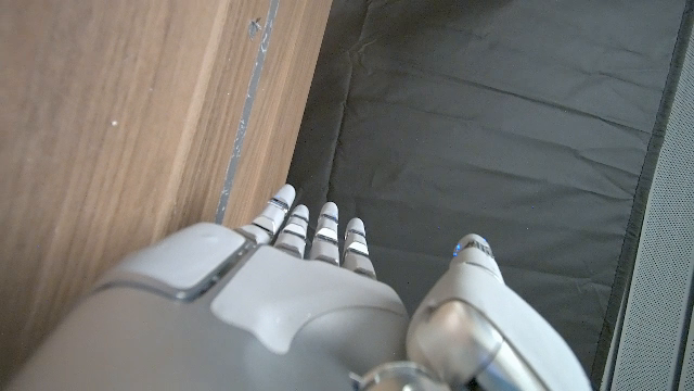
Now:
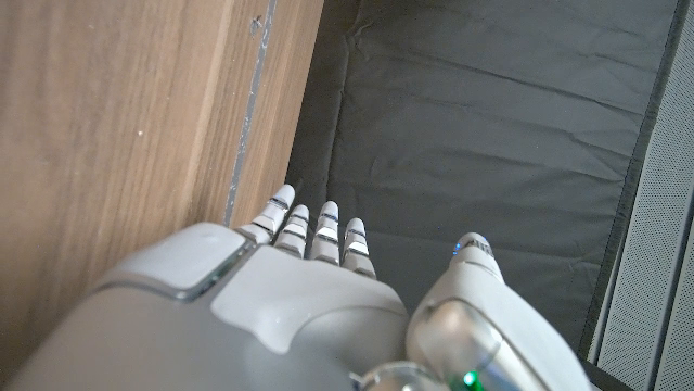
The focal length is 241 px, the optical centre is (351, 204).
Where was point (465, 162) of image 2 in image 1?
[468, 176]
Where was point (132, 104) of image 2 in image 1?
[106, 90]
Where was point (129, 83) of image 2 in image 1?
[102, 66]
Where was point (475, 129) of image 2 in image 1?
[478, 143]
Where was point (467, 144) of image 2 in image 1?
[470, 158]
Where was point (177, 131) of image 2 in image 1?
[160, 126]
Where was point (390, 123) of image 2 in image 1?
[392, 135]
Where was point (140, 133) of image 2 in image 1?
[114, 123]
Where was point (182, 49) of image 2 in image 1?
[169, 39]
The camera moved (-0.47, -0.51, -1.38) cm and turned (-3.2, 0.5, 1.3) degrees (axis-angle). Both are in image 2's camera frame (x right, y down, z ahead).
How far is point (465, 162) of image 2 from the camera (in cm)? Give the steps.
Match in image 1: (468, 176)
Lens distortion: small
Without the rotation = (468, 176) rotated by (3.2, -0.5, -1.3) degrees = (466, 160)
Shift in y = 160 - 162 = -2 px, too small to triangulate
Estimated depth ≈ 56.7 cm
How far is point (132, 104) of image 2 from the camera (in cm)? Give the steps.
Match in image 1: (106, 90)
Lens distortion: small, but non-square pixels can throw off triangulation
Estimated depth ≈ 11.9 cm
